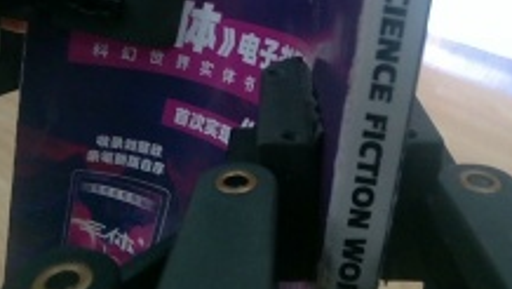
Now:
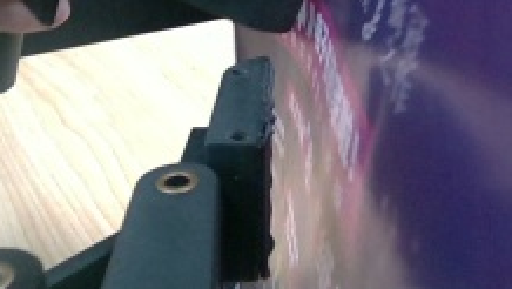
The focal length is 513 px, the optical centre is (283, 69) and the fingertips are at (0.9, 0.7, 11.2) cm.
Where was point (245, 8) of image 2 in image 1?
[137, 32]
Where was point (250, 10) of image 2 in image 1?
[141, 33]
